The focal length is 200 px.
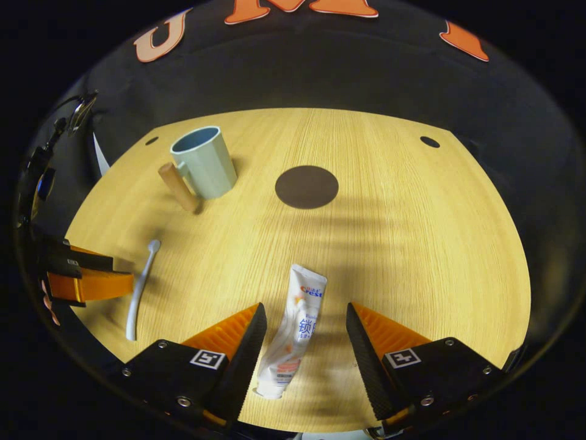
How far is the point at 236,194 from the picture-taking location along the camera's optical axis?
27.7 centimetres

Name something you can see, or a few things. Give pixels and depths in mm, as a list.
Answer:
- cup [204,161]: 218 mm
- white toothpaste tube [296,329]: 145 mm

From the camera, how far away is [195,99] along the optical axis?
18.47 inches

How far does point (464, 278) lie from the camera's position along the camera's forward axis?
0.164 meters

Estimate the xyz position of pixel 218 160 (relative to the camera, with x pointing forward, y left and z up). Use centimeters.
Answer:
(23.3, 9.9, 8.9)

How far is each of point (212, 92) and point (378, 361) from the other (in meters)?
0.728

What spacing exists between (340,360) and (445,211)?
0.272 metres

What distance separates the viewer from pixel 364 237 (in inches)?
8.60

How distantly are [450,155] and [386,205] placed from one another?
0.310 m

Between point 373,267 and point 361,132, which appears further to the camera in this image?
point 361,132

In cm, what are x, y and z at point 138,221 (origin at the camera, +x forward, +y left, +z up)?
(26.8, 27.7, 0.0)

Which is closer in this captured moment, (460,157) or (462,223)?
(462,223)

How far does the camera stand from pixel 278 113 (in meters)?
0.469

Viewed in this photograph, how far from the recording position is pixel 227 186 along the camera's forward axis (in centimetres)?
27.3

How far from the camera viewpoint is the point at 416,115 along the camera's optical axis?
16.19 inches

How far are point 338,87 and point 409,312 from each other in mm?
584

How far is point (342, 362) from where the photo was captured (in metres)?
0.134

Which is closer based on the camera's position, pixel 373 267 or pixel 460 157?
pixel 373 267
